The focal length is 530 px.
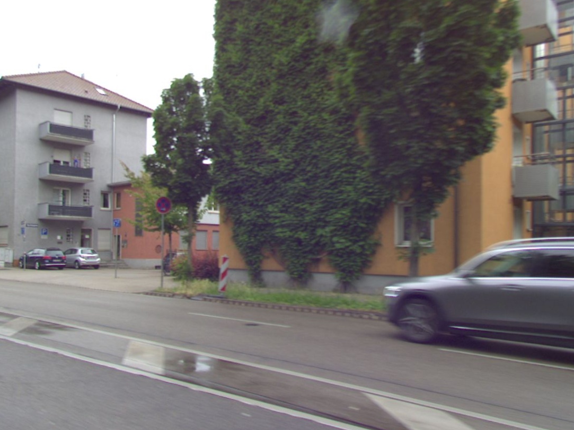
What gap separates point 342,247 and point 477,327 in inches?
387

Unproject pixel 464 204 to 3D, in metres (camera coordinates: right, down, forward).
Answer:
(5.21, -0.29, 15.98)

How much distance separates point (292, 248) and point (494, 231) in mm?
6513

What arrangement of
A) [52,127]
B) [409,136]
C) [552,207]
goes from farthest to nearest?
[52,127] > [552,207] > [409,136]

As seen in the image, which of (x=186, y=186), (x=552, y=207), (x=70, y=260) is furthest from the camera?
(x=70, y=260)

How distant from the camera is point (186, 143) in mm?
17208

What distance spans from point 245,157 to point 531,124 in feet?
34.9

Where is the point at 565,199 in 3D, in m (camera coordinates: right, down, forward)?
(10.33, -0.53, 20.42)

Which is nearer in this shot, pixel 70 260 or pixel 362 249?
pixel 362 249

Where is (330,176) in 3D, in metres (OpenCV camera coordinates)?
(1.49, -1.30, 18.40)

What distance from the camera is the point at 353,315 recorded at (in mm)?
12587

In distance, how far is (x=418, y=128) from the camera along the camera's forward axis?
11.6 m

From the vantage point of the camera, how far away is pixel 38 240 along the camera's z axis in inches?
1509

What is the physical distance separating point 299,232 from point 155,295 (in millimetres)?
5477

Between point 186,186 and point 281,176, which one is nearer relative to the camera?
point 186,186

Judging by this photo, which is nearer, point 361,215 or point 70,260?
point 361,215

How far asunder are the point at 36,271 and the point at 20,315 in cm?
2531

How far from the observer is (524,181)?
59.9 ft

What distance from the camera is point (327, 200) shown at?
1829 cm

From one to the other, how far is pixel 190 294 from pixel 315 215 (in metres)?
5.05

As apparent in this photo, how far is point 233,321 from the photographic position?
37.0 ft

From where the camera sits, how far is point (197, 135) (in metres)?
17.2

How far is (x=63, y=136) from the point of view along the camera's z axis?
3875cm
